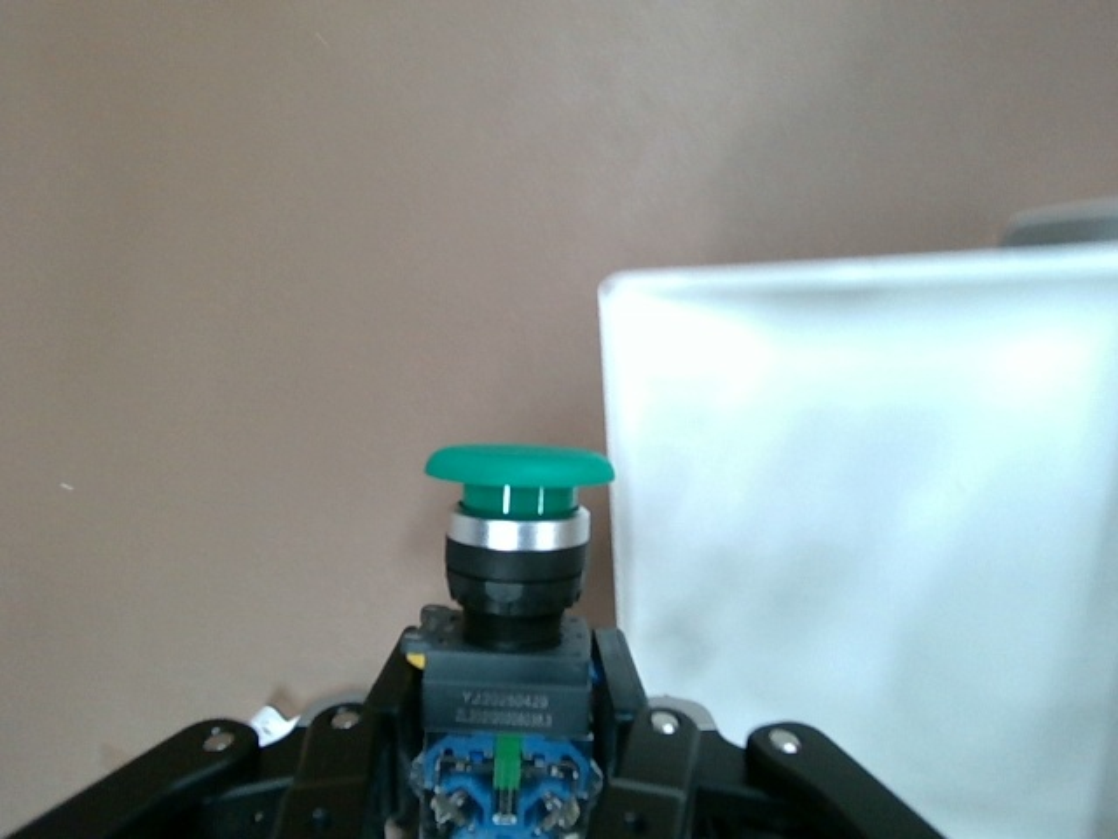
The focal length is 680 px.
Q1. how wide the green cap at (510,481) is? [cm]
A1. 1.4 cm

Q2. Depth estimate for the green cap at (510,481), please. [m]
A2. 0.133 m

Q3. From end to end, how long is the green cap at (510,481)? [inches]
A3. 1.2 in

